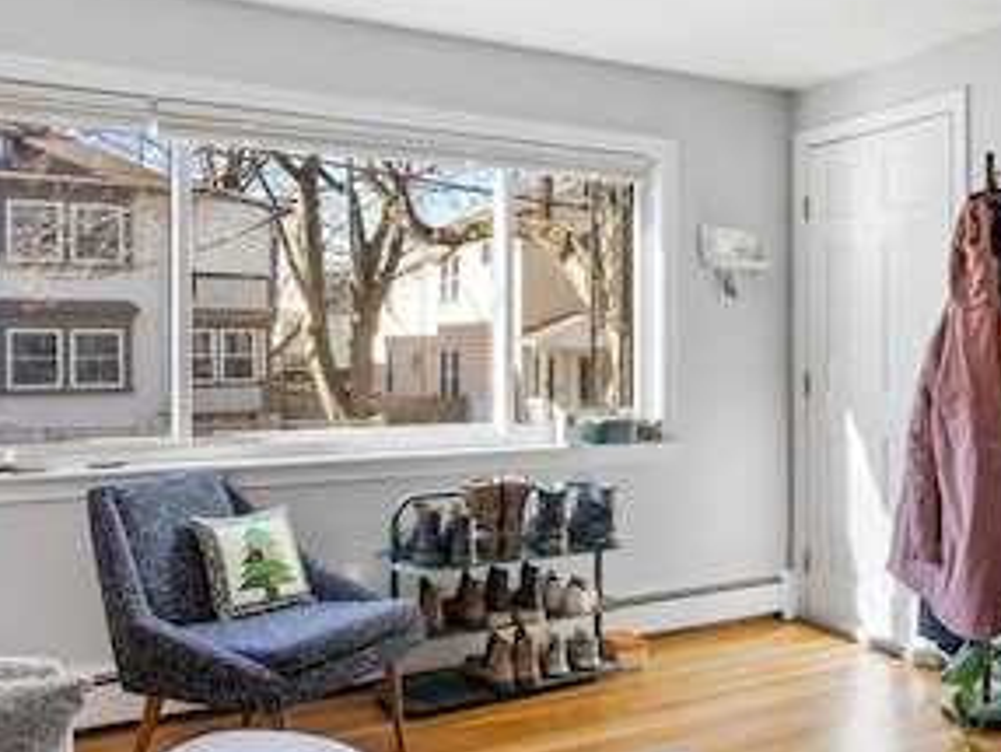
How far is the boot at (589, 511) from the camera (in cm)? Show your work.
Edge pixels: (592, 479), (592, 551)
Actual size across the view ≈ 25.6 cm
Apparent size = 551 − 479 = 72 px
Focal length ≈ 1040 px
Distance from the camera = focal length × actual size / apparent size = 1040 × 25.6 / 72 = 369.8 cm
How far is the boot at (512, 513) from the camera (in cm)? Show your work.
Edge pixels: (517, 477), (504, 558)
Actual size across the view ≈ 27.7 cm
Apparent size = √((517 − 504)² + (558 − 477)²) = 82 px
Distance from the camera = focal length × actual size / apparent size = 1040 × 27.7 / 82 = 351.3 cm
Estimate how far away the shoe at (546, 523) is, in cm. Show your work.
Edge pixels: (551, 483), (546, 556)
Actual size across the view ≈ 25.3 cm
Apparent size = √((551 − 546)² + (556 − 483)²) = 73 px
Distance from the camera = focal length × actual size / apparent size = 1040 × 25.3 / 73 = 360.4 cm
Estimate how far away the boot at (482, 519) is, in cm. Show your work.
Edge pixels: (479, 478), (495, 559)
Actual size across the view ≈ 27.6 cm
Apparent size = √((495 − 479)² + (559 − 478)²) = 83 px
Distance from the camera = focal length × actual size / apparent size = 1040 × 27.6 / 83 = 345.8 cm
